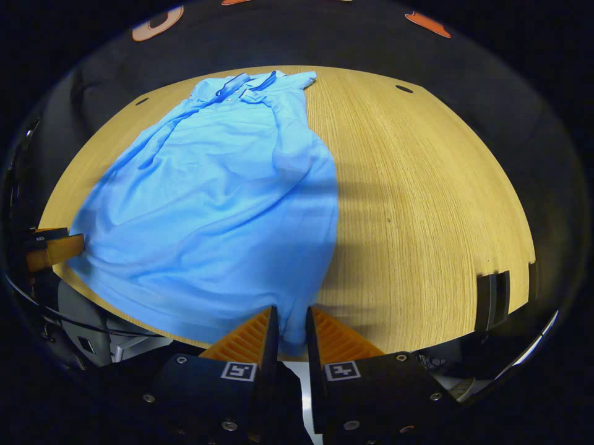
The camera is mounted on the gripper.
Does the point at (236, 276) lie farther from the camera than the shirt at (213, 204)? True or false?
false
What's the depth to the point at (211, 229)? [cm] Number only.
14.9
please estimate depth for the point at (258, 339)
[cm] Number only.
9.3
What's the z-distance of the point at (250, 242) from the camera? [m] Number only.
0.148
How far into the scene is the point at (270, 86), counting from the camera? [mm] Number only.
304
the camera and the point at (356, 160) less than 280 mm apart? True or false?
true
